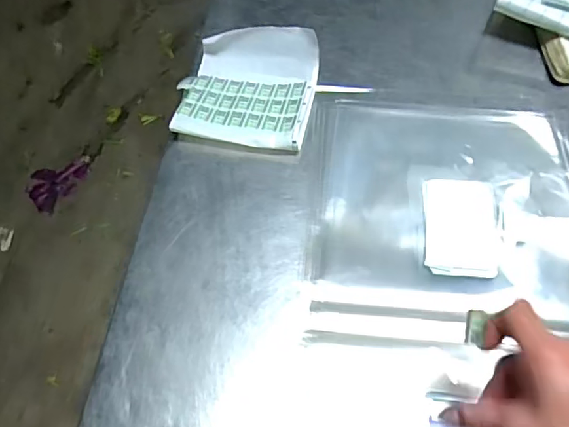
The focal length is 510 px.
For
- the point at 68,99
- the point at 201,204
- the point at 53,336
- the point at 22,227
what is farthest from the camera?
the point at 68,99

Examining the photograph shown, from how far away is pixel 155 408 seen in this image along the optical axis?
44.4 cm

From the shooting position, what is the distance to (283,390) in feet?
1.453

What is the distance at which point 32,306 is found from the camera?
1.322 m

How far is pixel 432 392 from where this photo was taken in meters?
0.417

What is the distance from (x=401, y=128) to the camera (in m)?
0.580

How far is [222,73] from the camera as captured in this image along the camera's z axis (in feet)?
2.130

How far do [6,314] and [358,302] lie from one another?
116.4 cm

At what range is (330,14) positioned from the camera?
68.7 cm

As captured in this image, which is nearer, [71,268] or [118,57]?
[71,268]

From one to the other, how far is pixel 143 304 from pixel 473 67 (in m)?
0.472

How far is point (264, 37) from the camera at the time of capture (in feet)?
2.064

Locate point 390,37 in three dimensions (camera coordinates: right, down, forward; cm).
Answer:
(13.7, -22.8, 66.5)

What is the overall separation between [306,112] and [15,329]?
3.530 feet

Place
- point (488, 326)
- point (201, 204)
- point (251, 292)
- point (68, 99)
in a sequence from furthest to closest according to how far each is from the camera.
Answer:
point (68, 99) → point (201, 204) → point (251, 292) → point (488, 326)

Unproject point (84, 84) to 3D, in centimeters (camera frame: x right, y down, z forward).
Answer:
(-68.3, -43.9, 175.4)

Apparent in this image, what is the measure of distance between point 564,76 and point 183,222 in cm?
46.2

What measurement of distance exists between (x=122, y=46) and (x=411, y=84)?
1.459 meters

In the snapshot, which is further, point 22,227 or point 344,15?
point 22,227

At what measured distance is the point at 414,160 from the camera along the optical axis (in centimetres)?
55.7

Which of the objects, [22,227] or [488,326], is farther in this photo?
[22,227]

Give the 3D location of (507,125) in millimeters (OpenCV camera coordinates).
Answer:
(245, -97, 566)

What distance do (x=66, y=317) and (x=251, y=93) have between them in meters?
0.975
